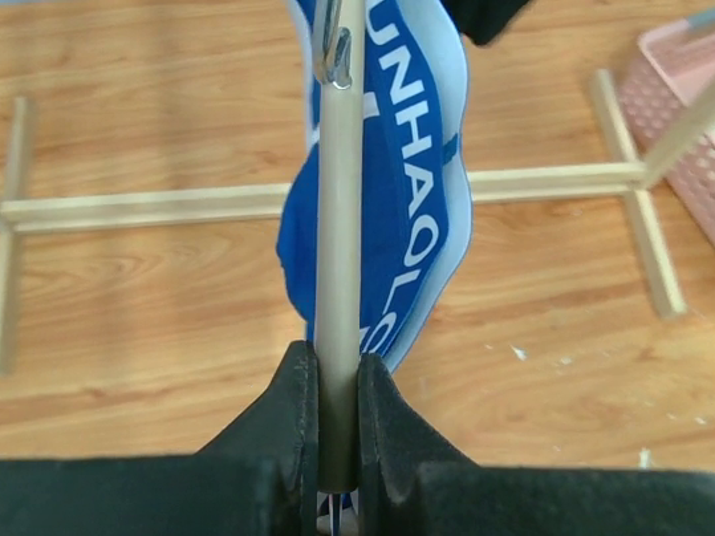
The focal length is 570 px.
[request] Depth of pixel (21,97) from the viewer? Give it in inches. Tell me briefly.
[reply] The camera depth at pixel (21,97) is 22 inches.
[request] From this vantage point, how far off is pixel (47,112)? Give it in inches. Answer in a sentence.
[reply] Seen from the camera, pixel (47,112) lies at a depth of 23 inches.
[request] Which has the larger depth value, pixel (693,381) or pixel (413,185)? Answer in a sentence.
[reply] Given pixel (693,381) and pixel (413,185), the farther one from the lens is pixel (693,381).
